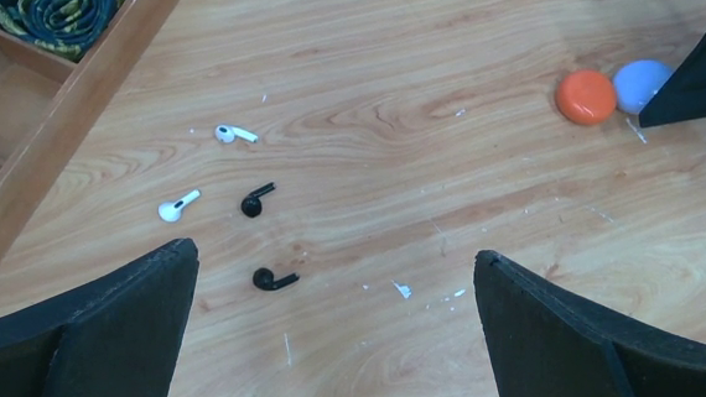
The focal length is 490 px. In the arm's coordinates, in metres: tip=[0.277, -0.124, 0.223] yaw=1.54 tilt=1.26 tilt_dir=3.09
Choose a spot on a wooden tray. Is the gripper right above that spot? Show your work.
Wooden tray: at (14, 108)
Going straight down, the gripper lands at: (317, 331)
Offset right in the image ≈ -0.246 m
Offset up in the image ≈ 0.162 m
Image right, in the arm's axes = (cos(yaw), sin(yaw)) = (cos(1.54), sin(1.54)) = (0.031, 1.000)
Image up, in the arm's axes = (-sin(yaw), cos(yaw)) = (-1.000, 0.031)
Move = offset right × image right + offset up × image up = -0.246 × (0.031, 1.000) + 0.162 × (-1.000, 0.031) = (-0.170, -0.241) m
New position = tip + move = (0.277, -0.124) + (-0.170, -0.241) = (0.107, -0.365) m
Length of the move = √((-0.170)² + (-0.241)²) = 0.295 m
Lined up (within 0.02 m)? 0.295 ≥ 0.02, so no
